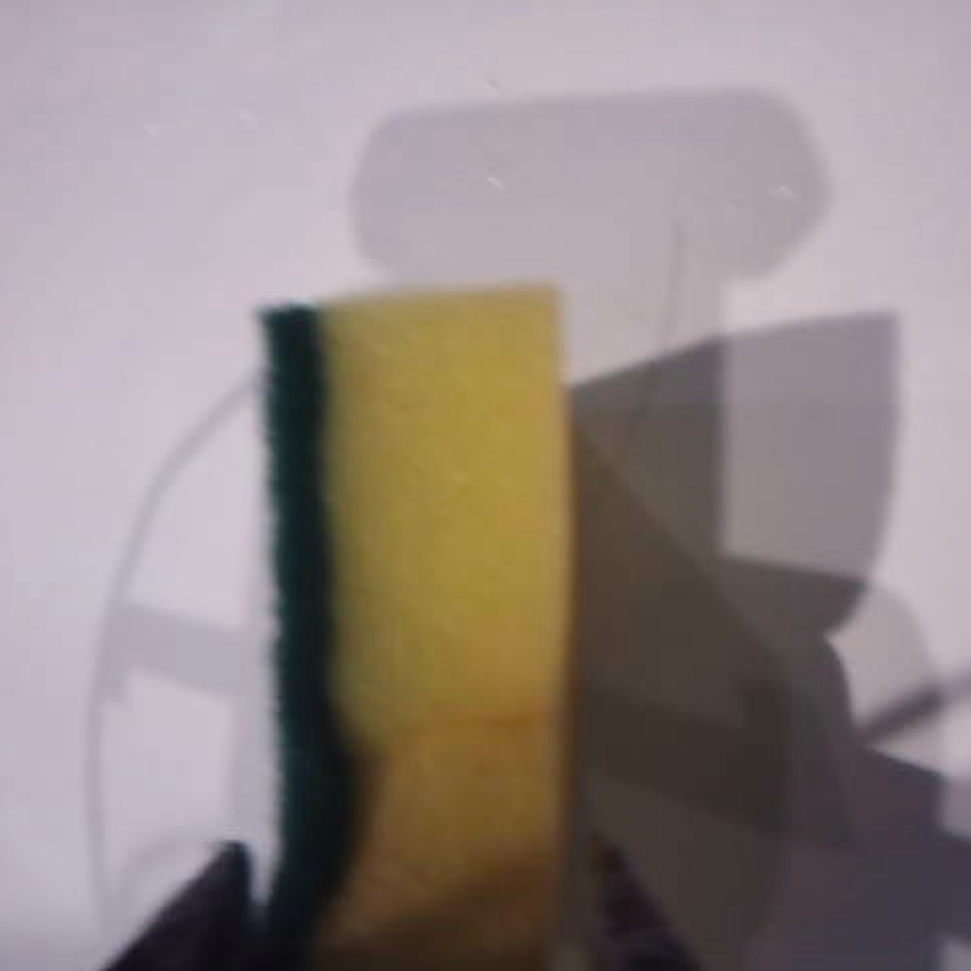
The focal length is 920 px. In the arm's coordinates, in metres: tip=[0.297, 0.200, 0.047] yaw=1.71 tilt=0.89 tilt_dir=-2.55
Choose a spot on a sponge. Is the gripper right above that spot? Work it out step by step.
Sponge: pixel (429, 609)
Spot straight below the gripper: (425, 840)
Error right in the image ≈ 0.006 m
Error up in the image ≈ 0.022 m
Image right, in the arm's axes = (cos(yaw), sin(yaw)) = (cos(1.71), sin(1.71)) = (-0.139, 0.990)
Image up, in the arm's axes = (-sin(yaw), cos(yaw)) = (-0.990, -0.139)
Move = error right × image right + error up × image up = 0.006 × (-0.139, 0.990) + 0.022 × (-0.990, -0.139) = (-0.023, 0.003) m
Target = tip + move = (0.297, 0.200) + (-0.023, 0.003) = (0.274, 0.203) m
Length of the move = √((-0.023)² + 0.003²) = 0.023 m
Lined up (within 0.02 m)? 0.023 ≥ 0.02, so no
